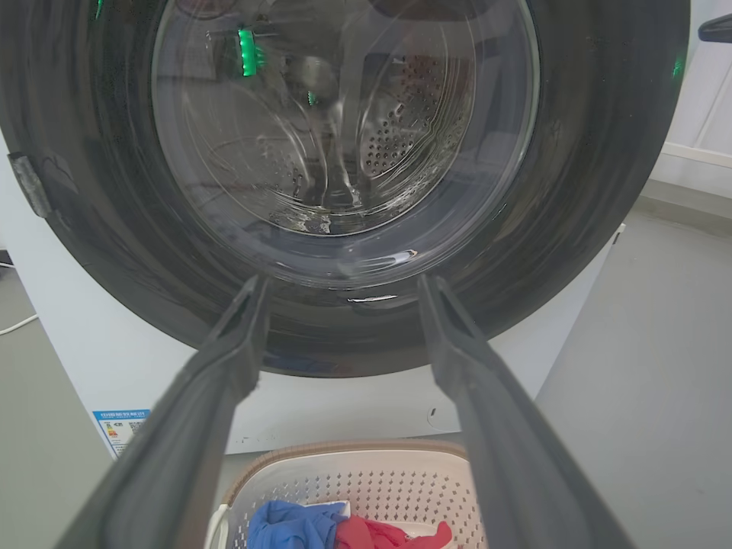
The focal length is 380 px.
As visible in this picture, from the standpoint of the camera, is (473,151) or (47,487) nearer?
(473,151)

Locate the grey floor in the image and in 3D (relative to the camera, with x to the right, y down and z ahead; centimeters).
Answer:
(689,396), at (62.5, 23.5, 72.5)

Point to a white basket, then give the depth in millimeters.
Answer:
(354, 451), 438 millimeters

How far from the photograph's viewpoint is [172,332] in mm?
347

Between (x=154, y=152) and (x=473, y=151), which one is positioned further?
(x=473, y=151)

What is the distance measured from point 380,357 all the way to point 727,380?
2.708ft

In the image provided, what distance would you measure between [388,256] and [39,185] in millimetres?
300

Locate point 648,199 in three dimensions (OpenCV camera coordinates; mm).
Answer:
(1099, -293, 1457)

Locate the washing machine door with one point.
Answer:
[338,152]

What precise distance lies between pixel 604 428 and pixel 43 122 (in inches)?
33.19

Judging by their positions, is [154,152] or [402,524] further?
[402,524]

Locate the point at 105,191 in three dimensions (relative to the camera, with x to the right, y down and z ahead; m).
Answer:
(-0.203, -0.064, 0.277)

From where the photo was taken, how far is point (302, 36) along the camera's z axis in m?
0.288

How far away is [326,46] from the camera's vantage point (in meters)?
0.296

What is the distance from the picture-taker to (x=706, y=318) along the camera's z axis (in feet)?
3.043

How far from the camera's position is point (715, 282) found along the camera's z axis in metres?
1.066

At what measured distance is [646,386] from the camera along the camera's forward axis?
74.0 centimetres

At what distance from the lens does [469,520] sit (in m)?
0.447

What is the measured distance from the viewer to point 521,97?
316 millimetres

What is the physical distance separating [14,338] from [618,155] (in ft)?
3.451
